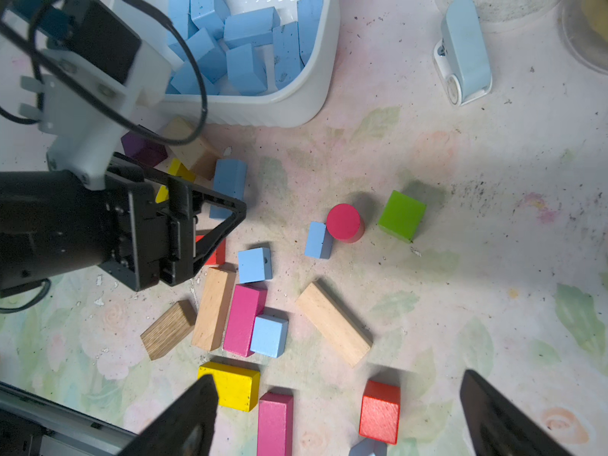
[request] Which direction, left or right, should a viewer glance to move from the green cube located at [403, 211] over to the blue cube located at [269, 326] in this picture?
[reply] left
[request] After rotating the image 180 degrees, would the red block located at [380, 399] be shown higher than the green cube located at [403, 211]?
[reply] yes
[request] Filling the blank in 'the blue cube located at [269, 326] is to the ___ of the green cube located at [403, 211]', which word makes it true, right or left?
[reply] left
